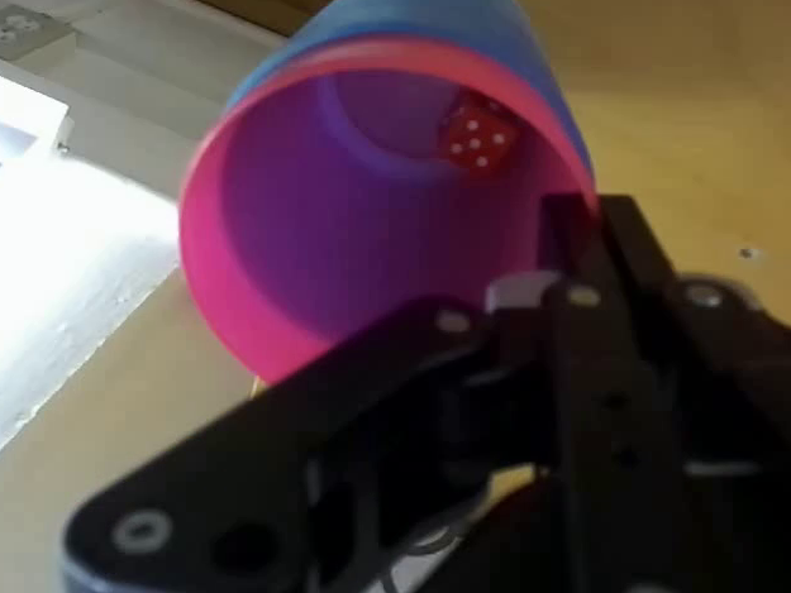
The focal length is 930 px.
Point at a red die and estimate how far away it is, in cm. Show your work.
Location: (479, 128)
Opposite edges: (447, 117), (509, 152)
Size in the image = sqrt((509 - 447)^2 + (152 - 117)^2) = 71 px
Physical size: about 2.0 cm
Distance = focal length * physical size / size in the image = 930 * 2.0 / 71 = 26.2 cm
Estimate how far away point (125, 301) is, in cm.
59.4
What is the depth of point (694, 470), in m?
0.10
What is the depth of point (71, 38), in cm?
103.5
